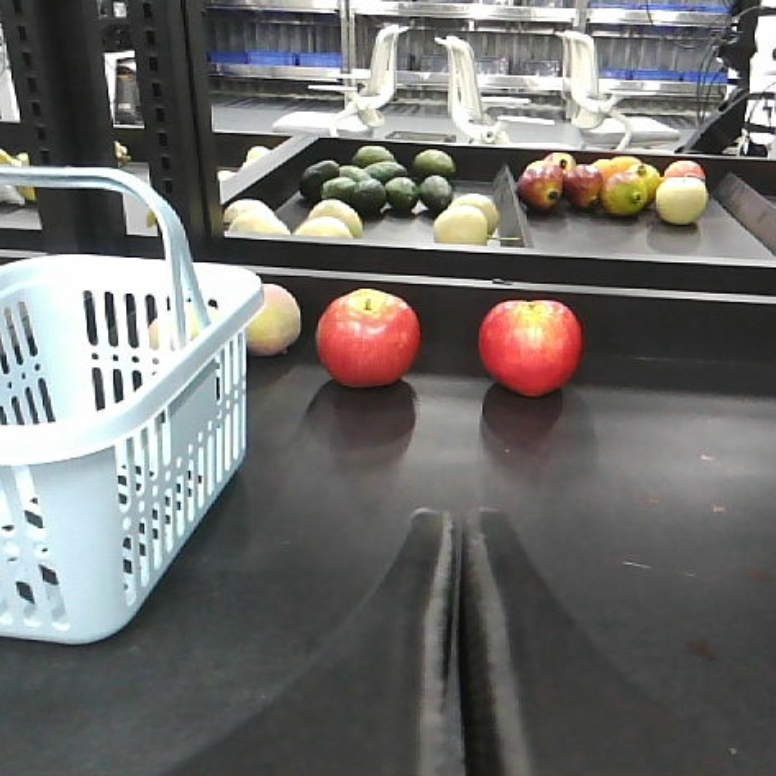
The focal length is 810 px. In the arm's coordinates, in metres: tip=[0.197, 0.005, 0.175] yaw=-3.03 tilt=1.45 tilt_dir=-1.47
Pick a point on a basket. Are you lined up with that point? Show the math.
Basket: at (91, 422)
Where the gripper would land if lowered vertically: below the image
Offset right in the image ≈ -0.163 m
Offset up in the image ≈ 0.240 m
Image right, in the arm's axes = (cos(yaw), sin(yaw)) = (cos(-3.03), sin(-3.03)) = (-0.994, -0.111)
Image up, in the arm's axes = (-sin(yaw), cos(yaw)) = (0.111, -0.994)
Move = offset right * image right + offset up * image up = -0.163 * (-0.994, -0.111) + 0.240 * (0.111, -0.994) = (0.189, -0.220) m
Goal = tip + move = (0.197, 0.005) + (0.189, -0.220) = (0.386, -0.215) m
Length of the move = sqrt(0.189^2 + (-0.220)^2) = 0.290 m
Lined up (within 0.02 m)? 0.290 >= 0.02, so no
